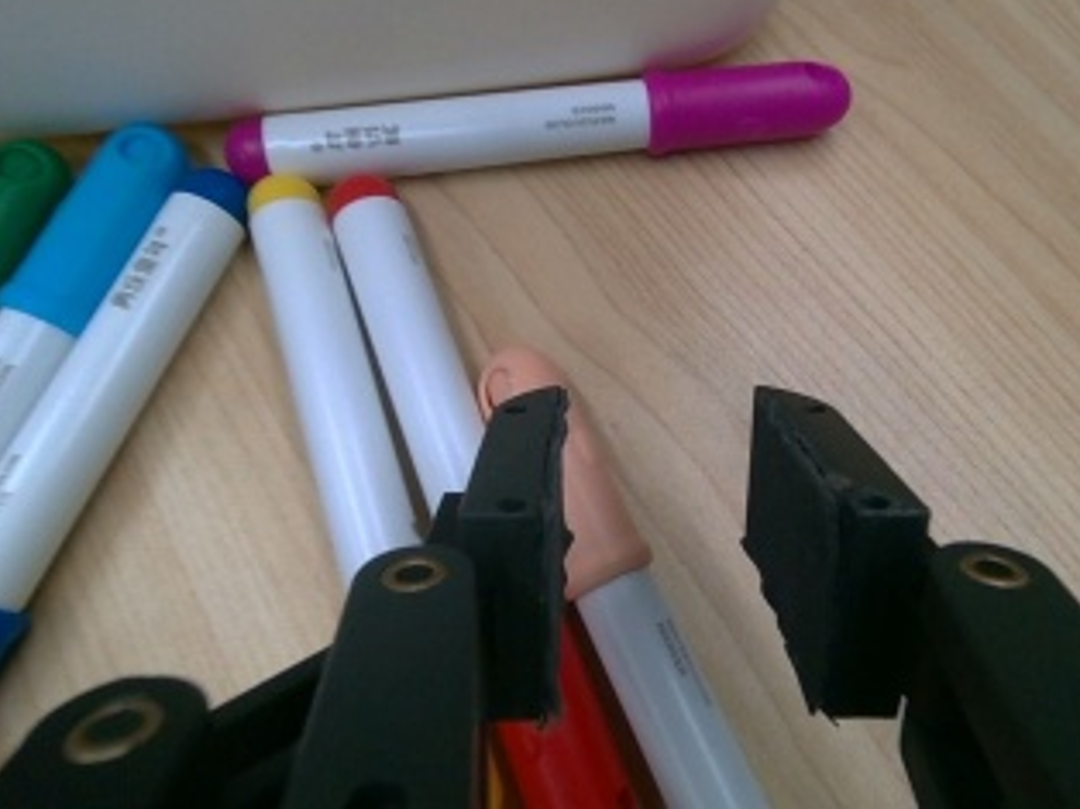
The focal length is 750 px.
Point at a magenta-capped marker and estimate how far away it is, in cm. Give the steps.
Location: (662, 111)
Opposite edges: (229, 160), (848, 92)
Size in the image = √((848 - 229)² + (160 - 92)²) = 623 px
Real size ≈ 13.3 cm
Depth = focal length × real size / size in the image = 750 × 13.3 / 623 = 16.0 cm
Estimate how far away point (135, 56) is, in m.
0.139
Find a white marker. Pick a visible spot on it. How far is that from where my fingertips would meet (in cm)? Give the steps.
Where the fingertips would meet: at (652, 439), depth ≈ 11.2 cm
White marker: at (314, 311), depth ≈ 14.1 cm
Forward = object depth - fingertip depth = 14.1 - 11.2 = 2.9 cm
Right of the fingertips ≈ -6.2 cm
Down from the fingertips ≈ -2.3 cm
Distance = √(forward² + right² + down²) = √(2.9² + (-6.2)² + (-2.3)²) = 7.2 cm
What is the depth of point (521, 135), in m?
0.159
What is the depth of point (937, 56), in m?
0.187
